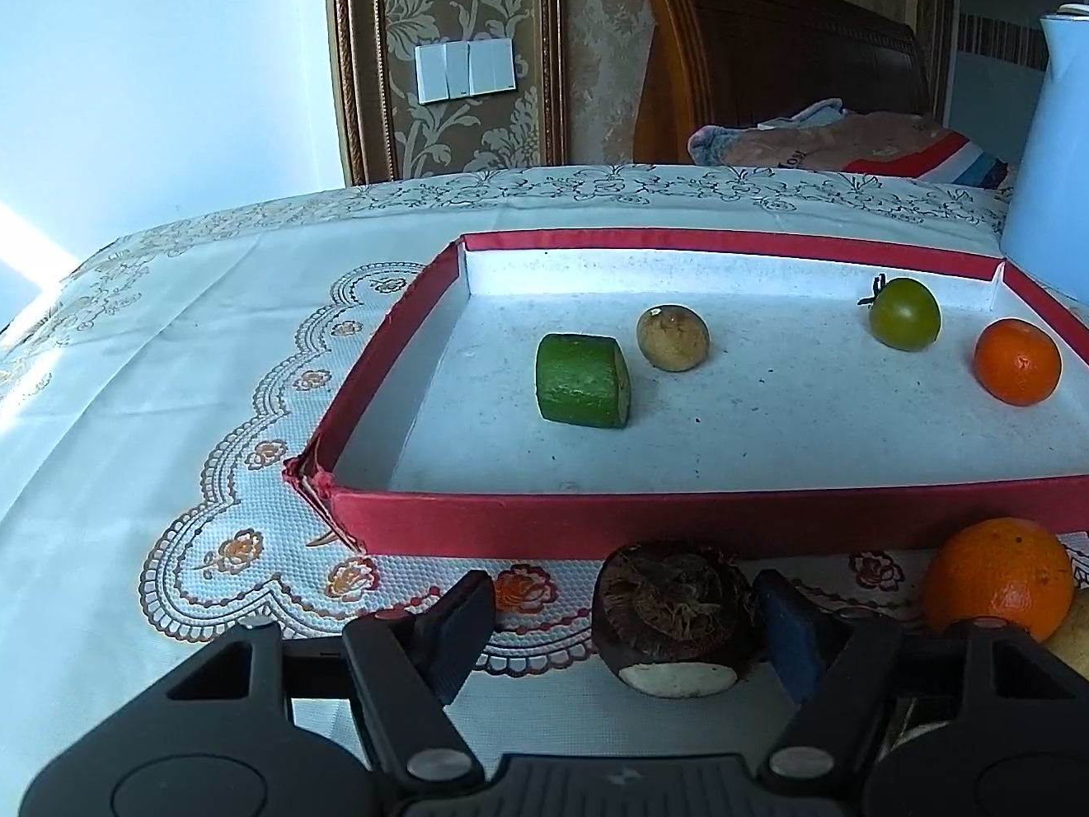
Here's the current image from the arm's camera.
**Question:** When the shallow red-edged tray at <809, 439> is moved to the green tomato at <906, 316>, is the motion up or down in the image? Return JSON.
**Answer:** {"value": "up"}

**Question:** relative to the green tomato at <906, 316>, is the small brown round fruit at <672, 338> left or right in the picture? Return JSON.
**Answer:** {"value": "left"}

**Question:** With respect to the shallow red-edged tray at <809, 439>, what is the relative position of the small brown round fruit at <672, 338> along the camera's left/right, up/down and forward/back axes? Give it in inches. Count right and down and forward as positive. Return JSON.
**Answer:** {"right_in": -2, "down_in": -2, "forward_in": 1}

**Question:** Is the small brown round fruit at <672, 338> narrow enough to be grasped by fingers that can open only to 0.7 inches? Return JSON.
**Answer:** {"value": false}

